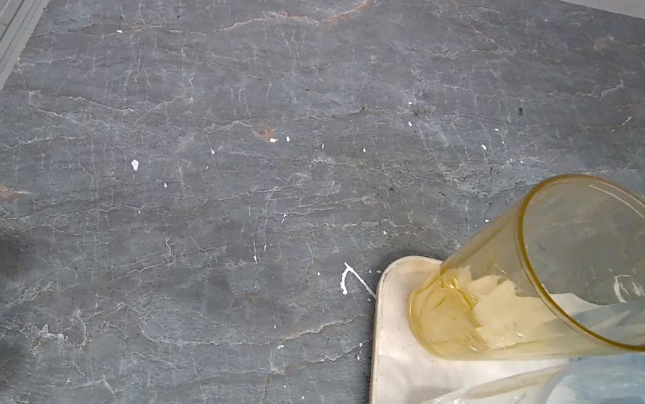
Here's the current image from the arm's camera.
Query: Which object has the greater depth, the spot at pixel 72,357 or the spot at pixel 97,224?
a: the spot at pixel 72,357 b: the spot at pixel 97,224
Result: b
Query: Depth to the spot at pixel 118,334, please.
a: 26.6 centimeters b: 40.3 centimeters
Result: a
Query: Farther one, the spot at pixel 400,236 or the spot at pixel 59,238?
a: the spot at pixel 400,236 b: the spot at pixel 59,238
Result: a
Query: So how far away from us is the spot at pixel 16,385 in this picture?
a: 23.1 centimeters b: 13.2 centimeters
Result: a
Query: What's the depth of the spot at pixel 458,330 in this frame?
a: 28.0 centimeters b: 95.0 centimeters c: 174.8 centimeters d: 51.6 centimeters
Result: a
